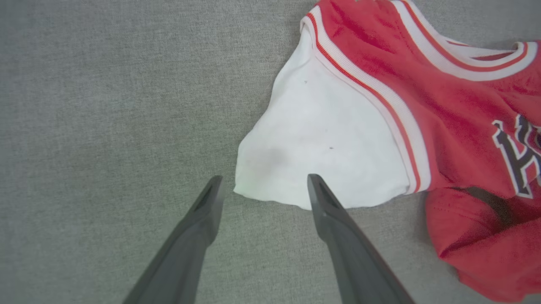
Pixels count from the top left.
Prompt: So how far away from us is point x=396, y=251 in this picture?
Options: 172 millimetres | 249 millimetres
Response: 172 millimetres

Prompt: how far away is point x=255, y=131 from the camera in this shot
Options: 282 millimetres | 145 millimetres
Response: 145 millimetres

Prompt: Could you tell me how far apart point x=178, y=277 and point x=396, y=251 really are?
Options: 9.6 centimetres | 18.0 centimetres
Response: 18.0 centimetres

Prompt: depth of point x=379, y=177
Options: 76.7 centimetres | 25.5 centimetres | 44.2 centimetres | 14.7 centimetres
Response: 14.7 centimetres

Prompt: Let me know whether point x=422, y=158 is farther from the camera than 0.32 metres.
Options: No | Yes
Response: No

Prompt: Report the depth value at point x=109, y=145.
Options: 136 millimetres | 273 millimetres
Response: 136 millimetres

